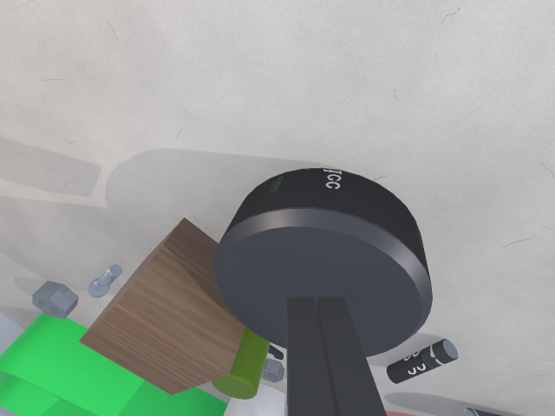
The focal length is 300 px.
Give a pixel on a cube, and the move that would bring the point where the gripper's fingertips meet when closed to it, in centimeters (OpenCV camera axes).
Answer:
(171,317), offset (-5.4, 1.2, 3.7)

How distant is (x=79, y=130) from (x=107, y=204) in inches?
1.67

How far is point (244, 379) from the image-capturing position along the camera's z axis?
0.137 m

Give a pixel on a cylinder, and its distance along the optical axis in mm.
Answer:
(245, 367), 140 mm

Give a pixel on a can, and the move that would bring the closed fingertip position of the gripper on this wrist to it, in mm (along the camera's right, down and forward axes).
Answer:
(325, 256), offset (6, -17, 14)

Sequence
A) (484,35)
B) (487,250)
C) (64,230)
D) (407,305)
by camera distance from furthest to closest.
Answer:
(64,230) > (487,250) > (407,305) > (484,35)

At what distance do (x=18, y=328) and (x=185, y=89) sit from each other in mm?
343

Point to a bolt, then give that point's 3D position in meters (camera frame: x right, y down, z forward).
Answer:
(101, 285), at (-0.114, 0.050, 0.197)

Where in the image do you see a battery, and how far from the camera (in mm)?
[422,361], 166 mm

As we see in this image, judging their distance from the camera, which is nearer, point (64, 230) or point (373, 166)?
point (373, 166)

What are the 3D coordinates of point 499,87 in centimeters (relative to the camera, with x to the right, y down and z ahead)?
(6.7, -3.6, 9.1)

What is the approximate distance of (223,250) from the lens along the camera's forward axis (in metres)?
0.113

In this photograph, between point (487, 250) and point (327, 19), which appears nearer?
point (327, 19)

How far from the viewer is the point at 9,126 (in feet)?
0.482

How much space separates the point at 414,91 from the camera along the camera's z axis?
97 mm

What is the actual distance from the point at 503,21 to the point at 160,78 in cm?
11.0

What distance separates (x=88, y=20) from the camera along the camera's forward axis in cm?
10.8

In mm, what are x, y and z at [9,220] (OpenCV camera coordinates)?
(-173, 8, 196)

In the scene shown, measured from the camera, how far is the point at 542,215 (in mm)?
111

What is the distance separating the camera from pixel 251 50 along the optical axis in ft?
0.333

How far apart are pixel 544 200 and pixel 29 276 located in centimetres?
31.7

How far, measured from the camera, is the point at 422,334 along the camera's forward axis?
0.546 ft

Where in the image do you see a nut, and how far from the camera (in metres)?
(273, 368), 0.217 metres
